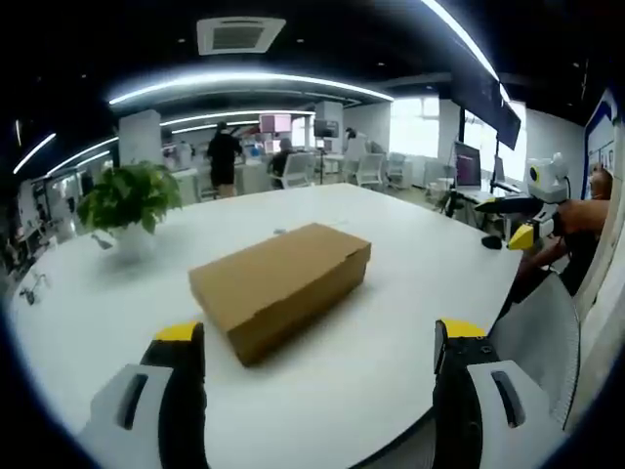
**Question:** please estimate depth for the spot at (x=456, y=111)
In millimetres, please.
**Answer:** 3473 millimetres.

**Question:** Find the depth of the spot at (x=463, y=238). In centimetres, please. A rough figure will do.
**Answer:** 60 centimetres.

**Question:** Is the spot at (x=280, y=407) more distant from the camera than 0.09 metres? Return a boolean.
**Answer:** True

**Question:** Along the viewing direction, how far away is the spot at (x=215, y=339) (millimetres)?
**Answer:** 269 millimetres.

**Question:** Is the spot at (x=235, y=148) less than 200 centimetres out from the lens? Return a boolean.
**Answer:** False

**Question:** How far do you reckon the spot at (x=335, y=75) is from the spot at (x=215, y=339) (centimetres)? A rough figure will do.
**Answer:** 536 centimetres.

